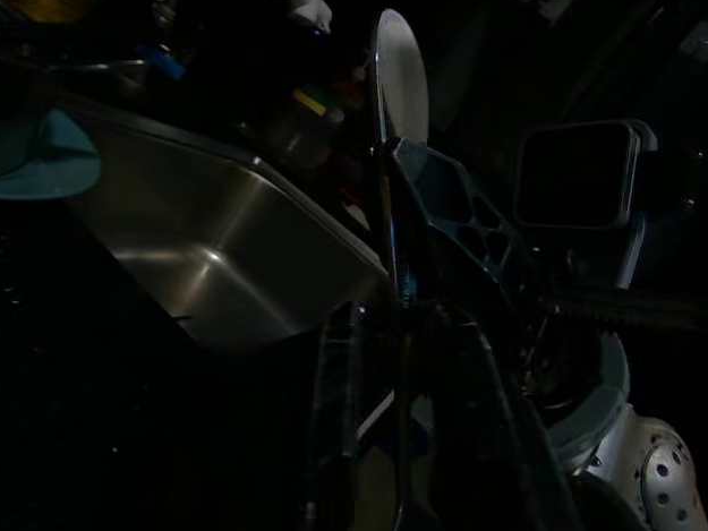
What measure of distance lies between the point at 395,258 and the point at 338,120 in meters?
0.845

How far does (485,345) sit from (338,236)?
0.674 meters

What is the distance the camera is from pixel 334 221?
778 millimetres

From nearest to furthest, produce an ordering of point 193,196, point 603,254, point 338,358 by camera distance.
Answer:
point 338,358
point 603,254
point 193,196

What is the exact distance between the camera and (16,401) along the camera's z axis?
0.156 m

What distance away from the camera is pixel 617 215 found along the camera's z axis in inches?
6.50

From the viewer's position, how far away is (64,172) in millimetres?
274

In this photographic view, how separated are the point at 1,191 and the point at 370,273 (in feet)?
1.781

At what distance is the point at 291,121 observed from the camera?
909 millimetres

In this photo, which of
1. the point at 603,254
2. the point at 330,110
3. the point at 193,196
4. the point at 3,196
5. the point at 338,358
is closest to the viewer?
the point at 338,358

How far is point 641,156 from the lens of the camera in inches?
6.61

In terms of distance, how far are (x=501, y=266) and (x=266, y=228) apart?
0.671 meters

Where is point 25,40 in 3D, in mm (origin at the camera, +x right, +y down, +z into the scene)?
(-184, -127, 257)

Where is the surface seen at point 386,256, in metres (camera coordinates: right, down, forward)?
(0.008, -0.002, 0.108)

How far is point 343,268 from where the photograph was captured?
0.741 m

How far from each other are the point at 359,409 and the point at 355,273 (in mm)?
665

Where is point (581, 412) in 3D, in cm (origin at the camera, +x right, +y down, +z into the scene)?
(6.7, 4.3, 13.3)

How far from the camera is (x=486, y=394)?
71 millimetres

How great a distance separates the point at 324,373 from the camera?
0.258 ft

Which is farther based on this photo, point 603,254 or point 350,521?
point 603,254

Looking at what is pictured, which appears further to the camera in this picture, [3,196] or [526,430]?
[3,196]

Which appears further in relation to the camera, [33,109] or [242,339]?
[242,339]
